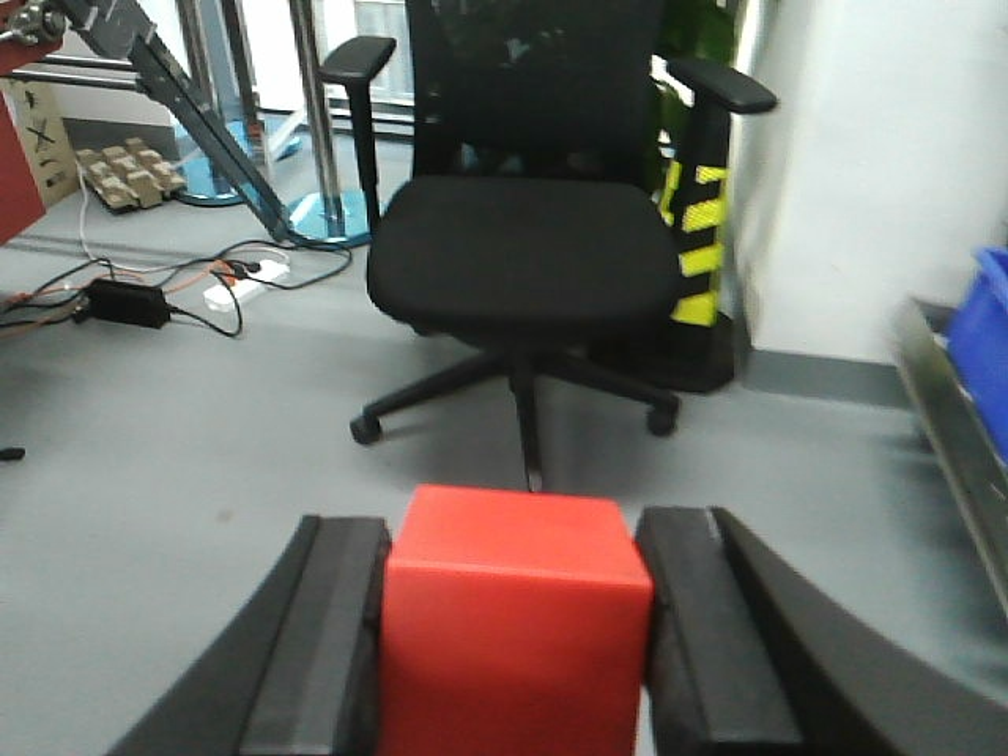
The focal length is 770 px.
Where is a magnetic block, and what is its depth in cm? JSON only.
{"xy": [515, 607], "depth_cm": 9.3}
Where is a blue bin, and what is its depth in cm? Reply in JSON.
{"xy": [978, 329], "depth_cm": 115.9}
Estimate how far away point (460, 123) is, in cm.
141.9
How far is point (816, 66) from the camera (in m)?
1.331
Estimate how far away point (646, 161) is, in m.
1.485
